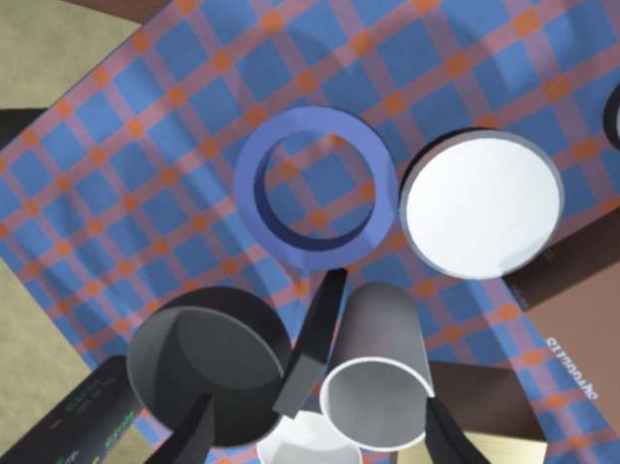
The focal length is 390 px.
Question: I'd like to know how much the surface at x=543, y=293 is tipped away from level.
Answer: 90°

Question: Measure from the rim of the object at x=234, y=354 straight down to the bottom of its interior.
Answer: 4.7 cm

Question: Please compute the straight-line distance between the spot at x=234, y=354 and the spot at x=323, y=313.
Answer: 12.8 cm

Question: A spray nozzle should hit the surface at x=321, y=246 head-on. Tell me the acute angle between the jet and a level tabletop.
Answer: 1°

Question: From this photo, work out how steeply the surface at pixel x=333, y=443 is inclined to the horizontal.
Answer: 0°

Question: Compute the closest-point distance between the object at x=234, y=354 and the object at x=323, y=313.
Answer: 1.4 cm

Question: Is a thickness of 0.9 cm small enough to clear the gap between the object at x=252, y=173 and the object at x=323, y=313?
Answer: no

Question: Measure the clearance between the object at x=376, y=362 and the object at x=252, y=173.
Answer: 2.5 cm

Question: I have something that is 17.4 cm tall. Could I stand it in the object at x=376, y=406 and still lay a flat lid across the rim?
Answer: no

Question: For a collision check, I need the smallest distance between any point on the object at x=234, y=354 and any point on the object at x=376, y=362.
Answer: 3.2 cm

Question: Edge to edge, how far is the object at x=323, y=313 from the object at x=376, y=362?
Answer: 0.6 cm

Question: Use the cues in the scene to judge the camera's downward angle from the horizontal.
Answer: 68°

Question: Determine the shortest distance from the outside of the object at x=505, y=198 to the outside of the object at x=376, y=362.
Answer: 3.3 cm

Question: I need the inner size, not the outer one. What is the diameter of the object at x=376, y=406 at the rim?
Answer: 5.4 cm

